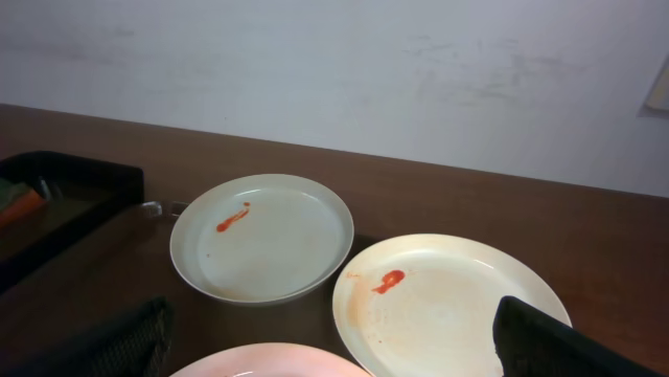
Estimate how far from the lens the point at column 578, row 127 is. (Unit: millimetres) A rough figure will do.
534 millimetres
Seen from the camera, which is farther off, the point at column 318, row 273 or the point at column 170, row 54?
the point at column 170, row 54
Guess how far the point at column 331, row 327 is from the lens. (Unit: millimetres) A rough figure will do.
289 millimetres
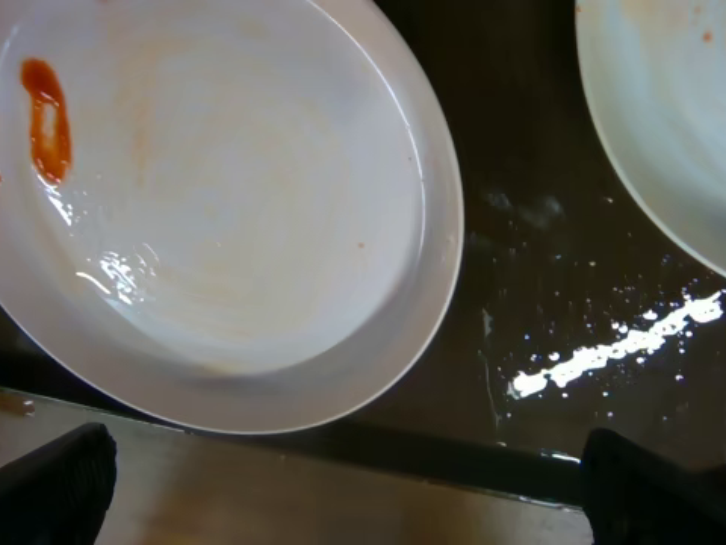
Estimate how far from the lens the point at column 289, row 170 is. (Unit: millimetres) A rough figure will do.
175 millimetres
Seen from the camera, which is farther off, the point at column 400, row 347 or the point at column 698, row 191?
the point at column 400, row 347
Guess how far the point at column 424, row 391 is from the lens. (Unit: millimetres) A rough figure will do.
212 millimetres
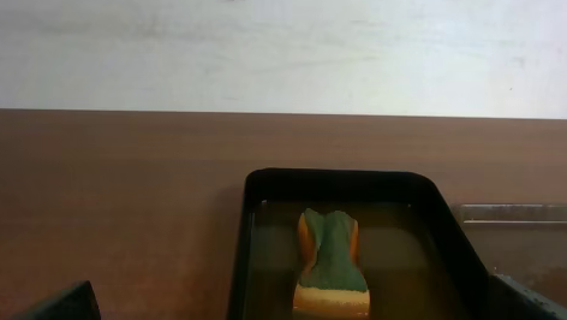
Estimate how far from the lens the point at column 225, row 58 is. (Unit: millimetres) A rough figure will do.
585 millimetres
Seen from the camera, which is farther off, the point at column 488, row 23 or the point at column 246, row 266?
the point at column 488, row 23
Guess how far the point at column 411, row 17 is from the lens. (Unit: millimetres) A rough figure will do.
566 millimetres
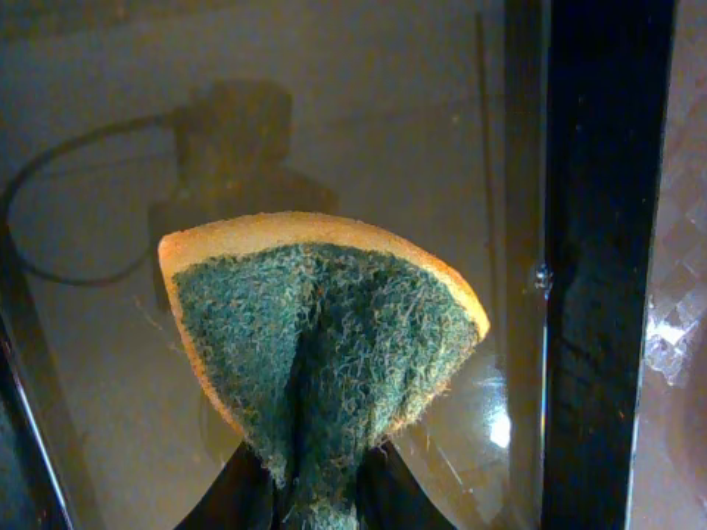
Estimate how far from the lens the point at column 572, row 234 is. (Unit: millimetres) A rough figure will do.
155 millimetres
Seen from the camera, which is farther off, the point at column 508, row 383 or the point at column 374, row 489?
the point at column 508, row 383
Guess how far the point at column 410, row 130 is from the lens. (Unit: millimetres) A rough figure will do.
146 millimetres
